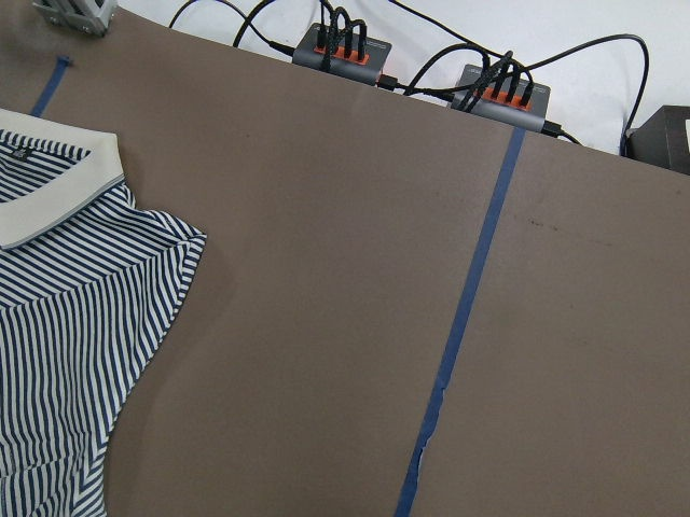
The distance from the camera to pixel (x=541, y=52) is 55.2 centimetres.
The straight-line distance between pixel (x=488, y=410) and pixel (x=346, y=247) is 16.2 centimetres.
Measured from the camera, pixel (x=514, y=252) is 39.2 centimetres away.
In the real scene, pixel (x=514, y=252) and pixel (x=541, y=52) are separated by 28.7 centimetres, point to point.
From the viewpoint of this photo, pixel (x=69, y=29) is 45.6 centimetres away.
